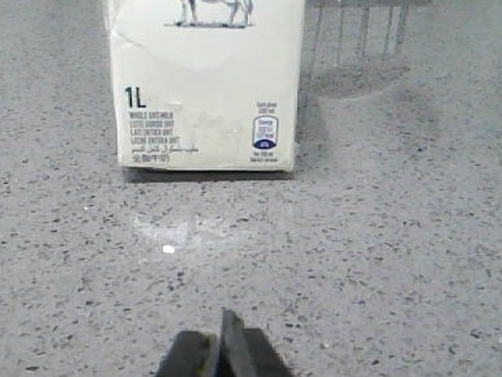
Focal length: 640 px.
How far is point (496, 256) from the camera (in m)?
0.23
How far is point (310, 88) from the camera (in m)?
0.37
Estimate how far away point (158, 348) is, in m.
0.19
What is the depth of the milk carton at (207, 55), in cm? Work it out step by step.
Real size ≈ 7.2 cm
Opposite edges: (111, 55), (299, 55)
Apparent size = 299 − 111 = 188 px
Distance from the camera = focal length × real size / apparent size = 640 × 7.2 / 188 = 24.5 cm
